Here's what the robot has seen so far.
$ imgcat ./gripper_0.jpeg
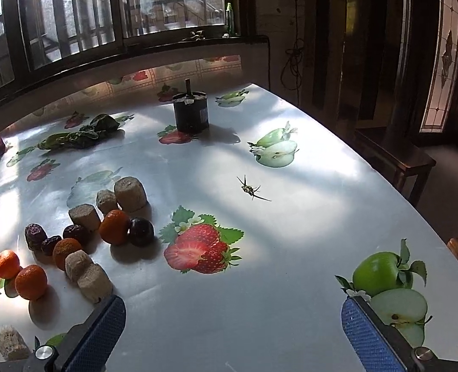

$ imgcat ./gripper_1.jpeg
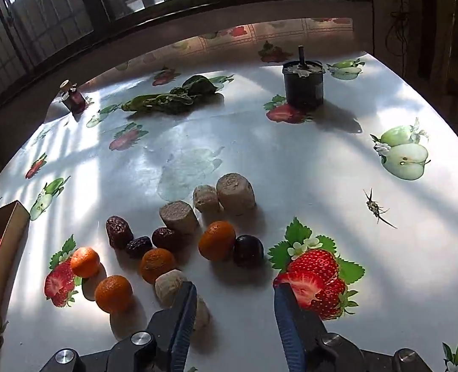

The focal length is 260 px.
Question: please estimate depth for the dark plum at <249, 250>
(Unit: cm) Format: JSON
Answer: {"estimate_cm": 20}

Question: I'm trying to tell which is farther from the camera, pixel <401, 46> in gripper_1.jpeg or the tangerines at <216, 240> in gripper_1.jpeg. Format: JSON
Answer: {"estimate": "pixel <401, 46> in gripper_1.jpeg"}

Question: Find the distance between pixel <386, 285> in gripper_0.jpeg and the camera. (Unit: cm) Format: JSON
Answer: {"estimate_cm": 17}

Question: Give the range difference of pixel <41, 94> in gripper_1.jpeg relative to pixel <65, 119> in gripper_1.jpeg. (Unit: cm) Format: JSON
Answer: {"estimate_cm": 67}

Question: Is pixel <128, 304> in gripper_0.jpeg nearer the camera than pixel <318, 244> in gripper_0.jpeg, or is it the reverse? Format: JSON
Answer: {"estimate": "pixel <128, 304> in gripper_0.jpeg"}

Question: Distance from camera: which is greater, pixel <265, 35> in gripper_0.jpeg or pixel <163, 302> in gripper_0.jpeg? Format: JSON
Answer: {"estimate": "pixel <265, 35> in gripper_0.jpeg"}

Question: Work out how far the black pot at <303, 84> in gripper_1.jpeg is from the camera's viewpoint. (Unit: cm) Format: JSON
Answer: {"estimate_cm": 34}

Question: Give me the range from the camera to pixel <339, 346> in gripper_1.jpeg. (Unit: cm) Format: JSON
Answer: {"estimate_cm": 6}

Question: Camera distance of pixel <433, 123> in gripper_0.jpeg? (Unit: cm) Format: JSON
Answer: {"estimate_cm": 201}

